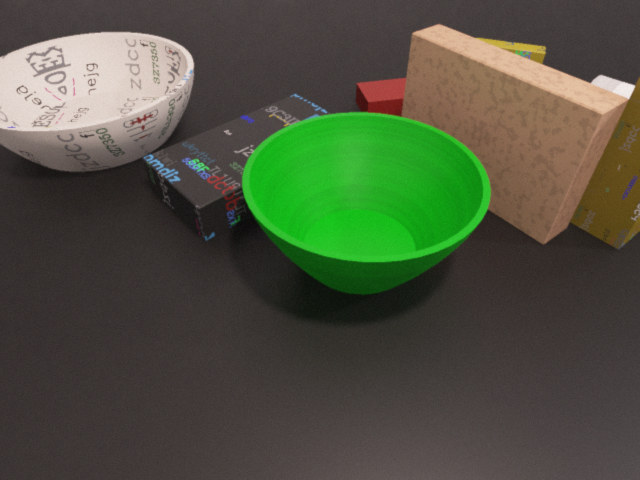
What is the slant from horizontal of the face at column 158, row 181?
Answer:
89 deg
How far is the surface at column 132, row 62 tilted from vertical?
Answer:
26 deg
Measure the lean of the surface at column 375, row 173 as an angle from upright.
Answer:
30 deg
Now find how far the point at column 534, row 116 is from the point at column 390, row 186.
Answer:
8.3cm
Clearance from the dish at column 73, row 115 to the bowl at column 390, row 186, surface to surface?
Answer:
9.2cm
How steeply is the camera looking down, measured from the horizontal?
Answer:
44 deg
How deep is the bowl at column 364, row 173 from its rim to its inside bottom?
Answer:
4.9cm
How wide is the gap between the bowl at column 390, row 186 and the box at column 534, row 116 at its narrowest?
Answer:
2.7cm
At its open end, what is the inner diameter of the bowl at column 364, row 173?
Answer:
11.1cm
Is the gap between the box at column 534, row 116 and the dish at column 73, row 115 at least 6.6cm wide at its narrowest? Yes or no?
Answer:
Yes
